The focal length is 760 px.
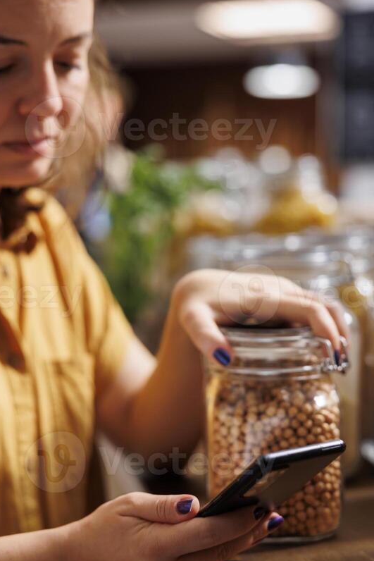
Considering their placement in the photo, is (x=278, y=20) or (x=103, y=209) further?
(x=278, y=20)

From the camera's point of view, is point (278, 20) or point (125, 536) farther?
point (278, 20)

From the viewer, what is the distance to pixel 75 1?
2.37 feet

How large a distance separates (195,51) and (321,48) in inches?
38.4

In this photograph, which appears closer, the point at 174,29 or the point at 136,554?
the point at 136,554

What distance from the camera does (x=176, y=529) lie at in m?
0.52

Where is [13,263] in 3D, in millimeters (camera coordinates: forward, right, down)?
(914, -207, -20)

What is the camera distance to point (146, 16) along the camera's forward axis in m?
4.43

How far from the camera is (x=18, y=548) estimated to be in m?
0.59

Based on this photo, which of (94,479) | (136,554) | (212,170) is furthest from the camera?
(212,170)

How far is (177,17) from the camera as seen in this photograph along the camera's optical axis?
4.42 metres

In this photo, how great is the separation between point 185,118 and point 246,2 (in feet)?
9.83

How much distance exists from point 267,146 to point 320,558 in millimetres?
4306

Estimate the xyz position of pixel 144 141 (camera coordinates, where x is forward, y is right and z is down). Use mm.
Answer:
(5956, -333, -1076)

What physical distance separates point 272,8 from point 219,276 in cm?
275

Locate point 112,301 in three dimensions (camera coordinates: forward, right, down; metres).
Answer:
(1.00, -0.10, 0.03)

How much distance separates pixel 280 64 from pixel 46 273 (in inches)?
170

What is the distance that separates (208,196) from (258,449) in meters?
0.86

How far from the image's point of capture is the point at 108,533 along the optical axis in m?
0.55

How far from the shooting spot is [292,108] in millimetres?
5822

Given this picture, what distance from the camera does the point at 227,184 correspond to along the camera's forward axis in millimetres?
1560

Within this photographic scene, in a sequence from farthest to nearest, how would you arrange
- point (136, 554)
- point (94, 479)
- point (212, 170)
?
point (212, 170) > point (94, 479) > point (136, 554)

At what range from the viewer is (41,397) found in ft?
2.76
